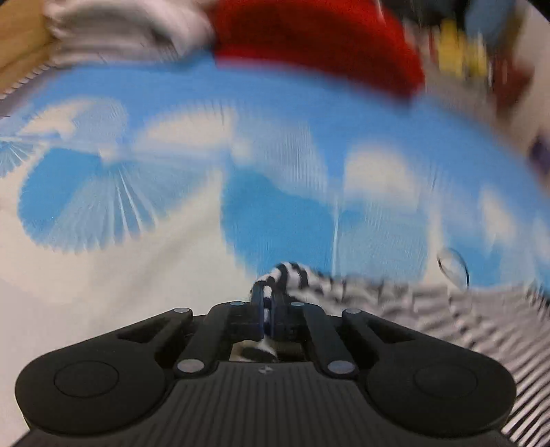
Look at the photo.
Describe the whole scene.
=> A blue-and-white patterned cover is spread across most of the view, with black-and-white striped fabric lying on it at the lower right. A dark gripper reaches in from the bottom edge, next to the striped fabric. Something red sits in the blurry background at the top.
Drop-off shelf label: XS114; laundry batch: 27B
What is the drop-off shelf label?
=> The drop-off shelf label is XS114.
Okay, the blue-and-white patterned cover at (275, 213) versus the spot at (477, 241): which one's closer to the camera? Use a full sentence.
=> Between the blue-and-white patterned cover at (275, 213) and the spot at (477, 241), the one that comes first in depth is the blue-and-white patterned cover at (275, 213).
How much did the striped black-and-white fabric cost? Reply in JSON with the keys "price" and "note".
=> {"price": null, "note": "The photo doesn't show what the fabric cost, so I can't tell."}
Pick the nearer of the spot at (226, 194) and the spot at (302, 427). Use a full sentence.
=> From the camera's viewpoint, the closer of the spot at (226, 194) and the spot at (302, 427) is the spot at (302, 427).
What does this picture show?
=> A dark gripper is at the bottom of the view, by a piece of black-and-white striped fabric, with a blue-and-white patterned cover behind it.
